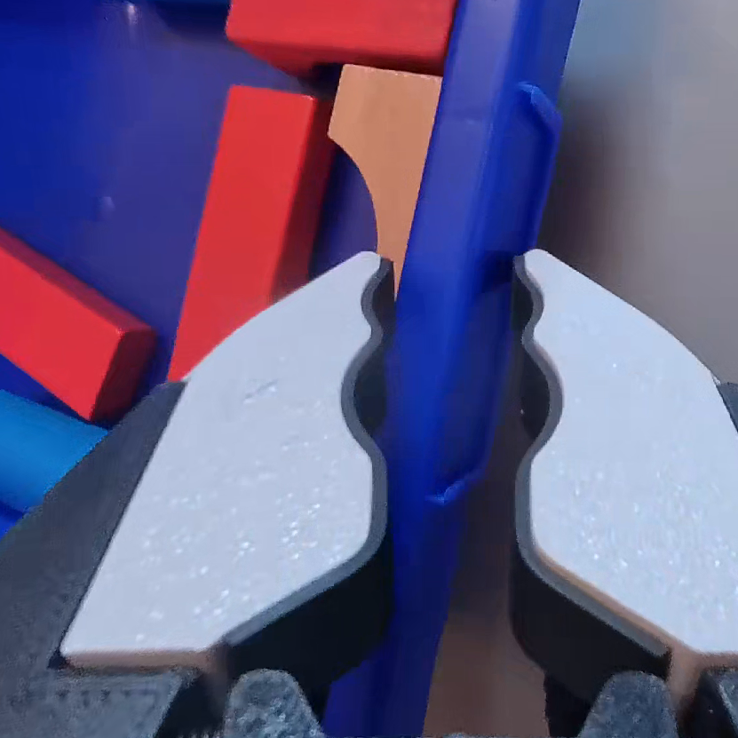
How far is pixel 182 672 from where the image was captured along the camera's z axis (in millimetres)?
67

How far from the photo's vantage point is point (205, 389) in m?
0.097

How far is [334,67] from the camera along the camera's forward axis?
19.0 centimetres

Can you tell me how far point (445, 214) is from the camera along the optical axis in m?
0.125

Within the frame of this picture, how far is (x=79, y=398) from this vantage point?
0.225 m

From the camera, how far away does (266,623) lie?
0.069 meters

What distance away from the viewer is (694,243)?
0.152 metres

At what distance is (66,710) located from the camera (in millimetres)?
65
